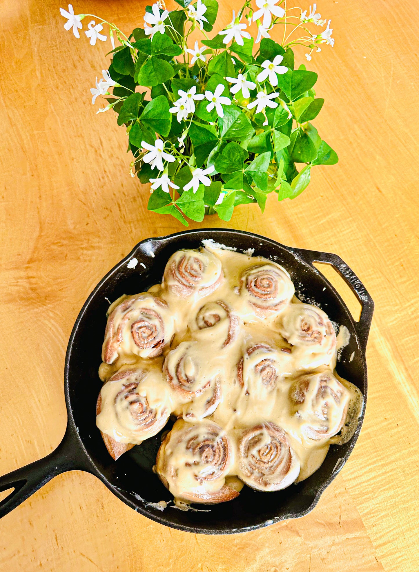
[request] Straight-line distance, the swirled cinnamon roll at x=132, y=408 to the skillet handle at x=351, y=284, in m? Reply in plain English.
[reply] That's roughly 0.269 metres.
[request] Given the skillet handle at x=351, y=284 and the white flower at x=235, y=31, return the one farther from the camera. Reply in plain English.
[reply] Looks like the skillet handle.
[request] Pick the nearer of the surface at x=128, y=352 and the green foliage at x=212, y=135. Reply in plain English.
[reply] The green foliage at x=212, y=135, I think.
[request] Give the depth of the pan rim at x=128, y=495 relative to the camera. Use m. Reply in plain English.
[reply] 0.591 metres, roughly.
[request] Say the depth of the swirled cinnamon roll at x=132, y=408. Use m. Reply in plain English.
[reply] About 0.585 metres.
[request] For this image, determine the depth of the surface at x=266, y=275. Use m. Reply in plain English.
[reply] I'd say 0.620 metres.
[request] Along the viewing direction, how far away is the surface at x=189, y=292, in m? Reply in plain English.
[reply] Its depth is about 0.618 metres.
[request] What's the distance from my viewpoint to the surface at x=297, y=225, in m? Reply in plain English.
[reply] It's roughly 0.731 metres from the lens.
